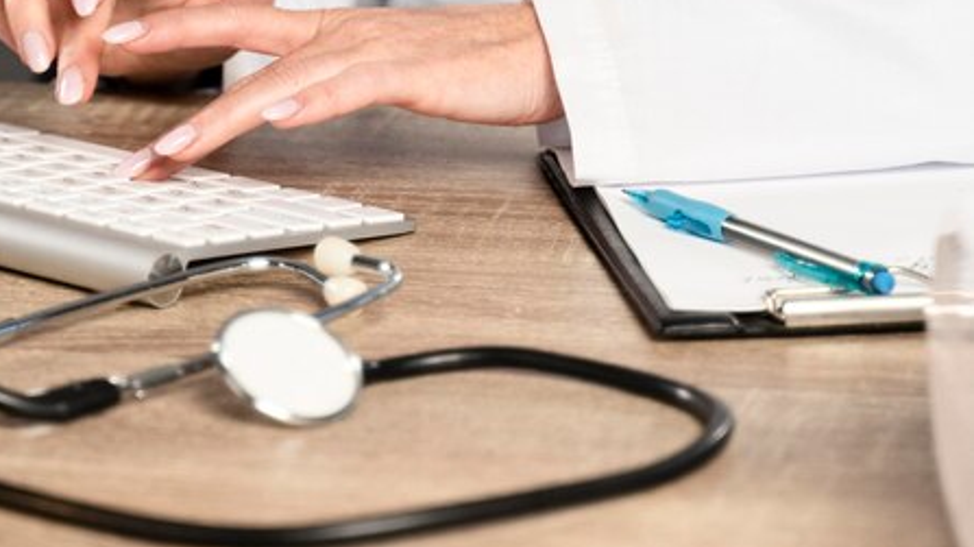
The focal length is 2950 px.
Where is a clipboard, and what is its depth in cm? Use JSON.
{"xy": [722, 323], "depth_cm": 101.6}
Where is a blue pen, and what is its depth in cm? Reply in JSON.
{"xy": [765, 240], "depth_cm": 110.9}
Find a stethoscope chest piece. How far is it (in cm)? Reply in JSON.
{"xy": [288, 367], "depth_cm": 93.9}
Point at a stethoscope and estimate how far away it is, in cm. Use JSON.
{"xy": [275, 391], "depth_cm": 93.0}
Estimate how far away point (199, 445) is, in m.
0.914
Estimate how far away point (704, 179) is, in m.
1.257
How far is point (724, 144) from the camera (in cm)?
125.9
